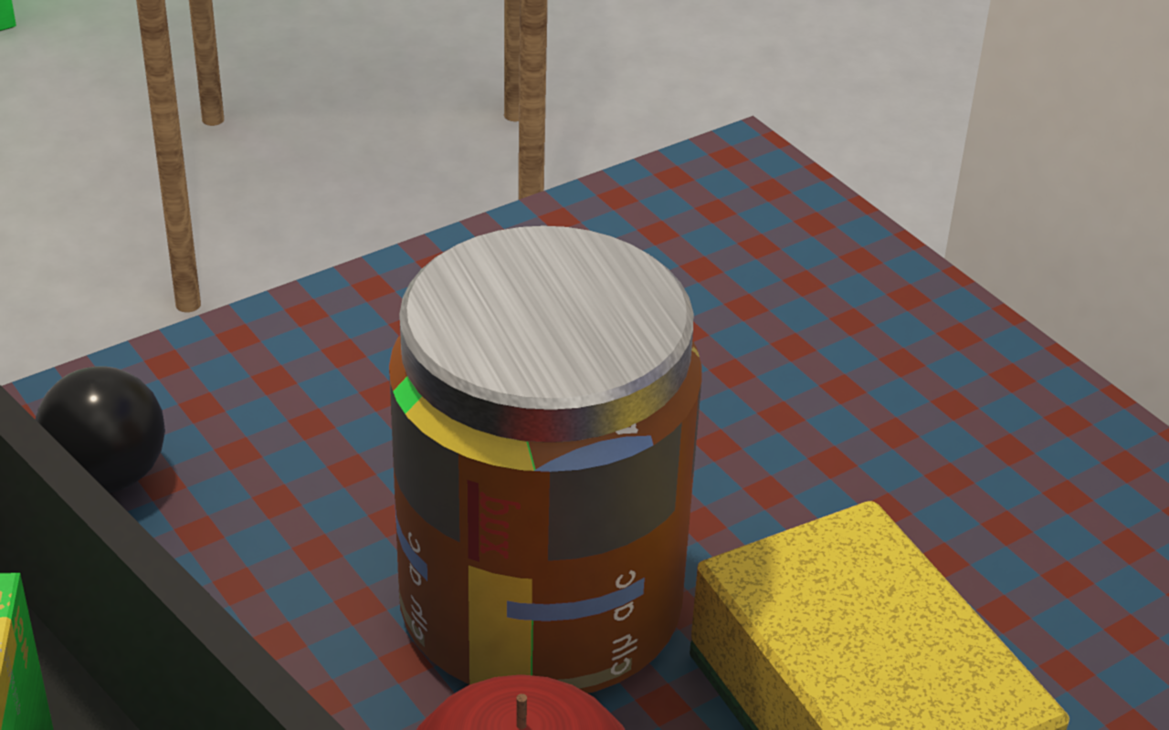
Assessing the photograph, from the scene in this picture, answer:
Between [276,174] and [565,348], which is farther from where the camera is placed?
[276,174]

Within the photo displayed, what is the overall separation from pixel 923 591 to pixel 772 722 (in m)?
0.056

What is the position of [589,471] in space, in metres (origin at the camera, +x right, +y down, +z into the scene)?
(0.001, 0.027, 0.510)

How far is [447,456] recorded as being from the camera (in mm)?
515

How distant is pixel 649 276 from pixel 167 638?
158 mm

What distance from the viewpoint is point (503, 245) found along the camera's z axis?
21.58 inches

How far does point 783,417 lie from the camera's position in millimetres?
669

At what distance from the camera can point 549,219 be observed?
75.3 centimetres

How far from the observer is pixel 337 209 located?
7.767 ft

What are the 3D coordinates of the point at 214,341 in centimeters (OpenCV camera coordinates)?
(-12.8, -0.8, 69.1)

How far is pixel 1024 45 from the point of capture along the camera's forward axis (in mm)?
873

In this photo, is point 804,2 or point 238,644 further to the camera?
point 804,2

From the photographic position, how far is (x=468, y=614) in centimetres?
54.8

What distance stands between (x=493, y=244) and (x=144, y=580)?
0.132 m

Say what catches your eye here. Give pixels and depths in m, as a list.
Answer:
- jar (543, 455): 0.508 m

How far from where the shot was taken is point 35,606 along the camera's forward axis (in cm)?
58.3

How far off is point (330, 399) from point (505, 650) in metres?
0.150

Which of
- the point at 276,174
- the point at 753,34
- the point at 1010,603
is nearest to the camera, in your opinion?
the point at 1010,603
